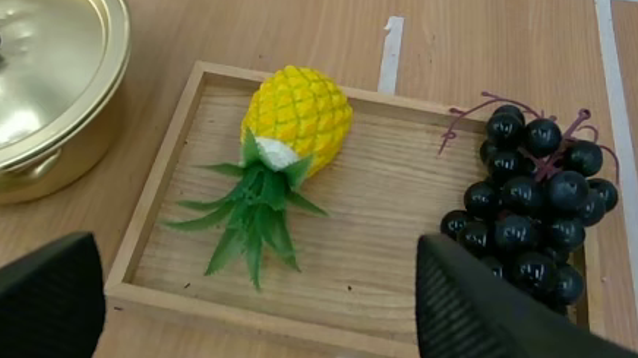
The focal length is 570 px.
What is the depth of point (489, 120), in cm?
33.3
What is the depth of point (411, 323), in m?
0.307
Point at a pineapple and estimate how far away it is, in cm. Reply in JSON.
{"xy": [297, 119], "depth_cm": 31.0}
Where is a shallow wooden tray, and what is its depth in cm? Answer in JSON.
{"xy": [385, 192], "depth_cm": 35.0}
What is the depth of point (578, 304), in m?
0.306
